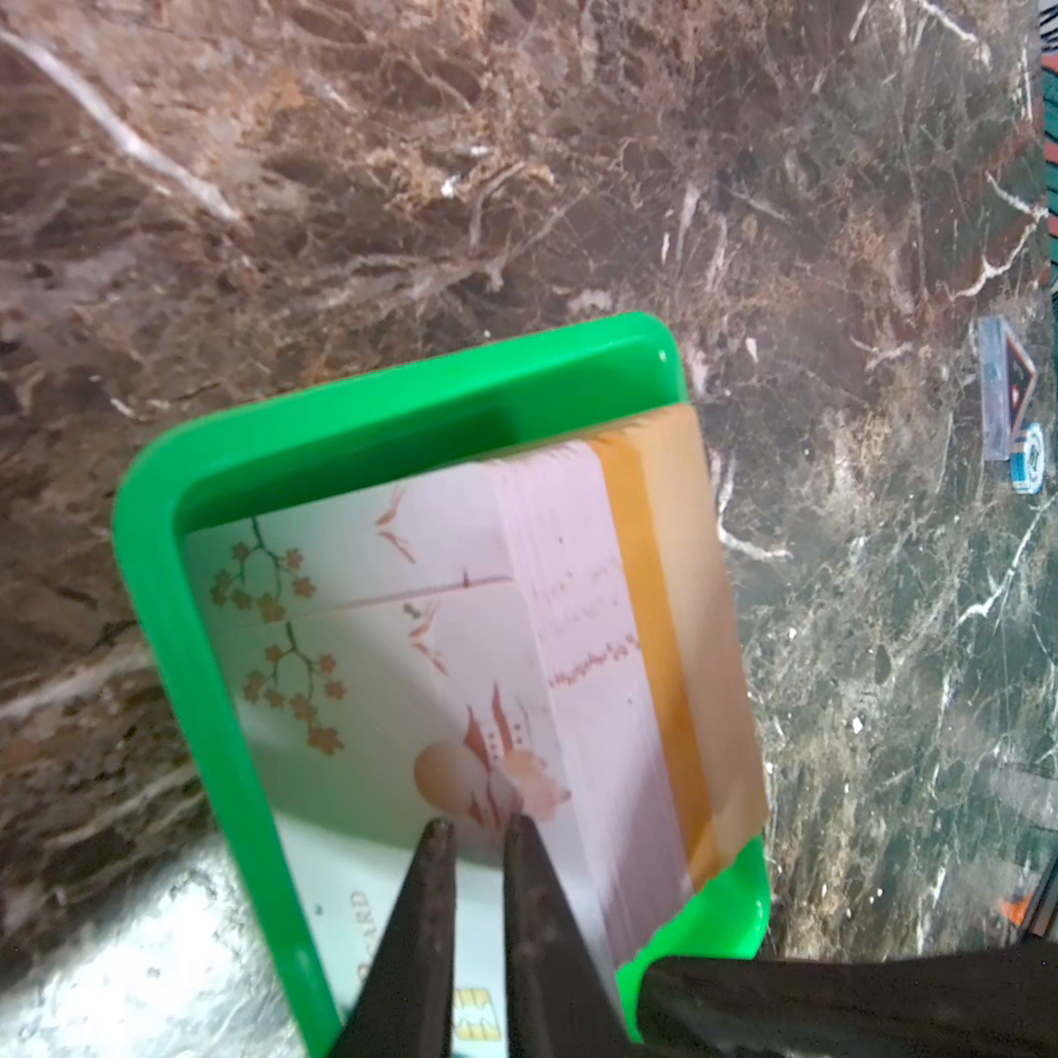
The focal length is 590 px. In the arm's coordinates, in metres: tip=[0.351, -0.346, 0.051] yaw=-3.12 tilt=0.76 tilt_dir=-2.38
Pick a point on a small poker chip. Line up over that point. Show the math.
Small poker chip: at (1030, 446)
Going straight down, the gripper lands at: (469, 854)
Gap right in the picture ~ 0.414 m
Gap up in the picture ~ 0.088 m
Picture right, in the arm's axes = (cos(yaw), sin(yaw)) = (cos(-3.12), sin(-3.12)) = (-1.000, -0.022)
Picture up, in the arm's axes = (-sin(yaw), cos(yaw)) = (0.022, -1.000)
Move = gap right * picture right + gap up * picture up = 0.414 * (-1.000, -0.022) + 0.088 * (0.022, -1.000) = (-0.412, -0.097) m
Target = tip + move = (0.351, -0.346) + (-0.412, -0.097) = (-0.061, -0.443) m
Length of the move = sqrt((-0.412)**2 + (-0.097)**2) = 0.423 m
Lined up to begin with (within 0.02 m)? 0.423 >= 0.02, so no
